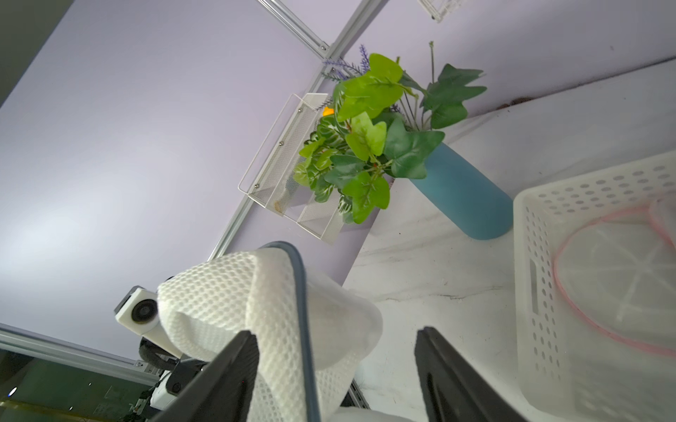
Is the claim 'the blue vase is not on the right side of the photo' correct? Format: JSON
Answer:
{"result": "no"}
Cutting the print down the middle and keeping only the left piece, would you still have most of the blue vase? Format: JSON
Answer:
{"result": "no"}
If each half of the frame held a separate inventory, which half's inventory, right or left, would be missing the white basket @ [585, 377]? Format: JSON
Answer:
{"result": "left"}
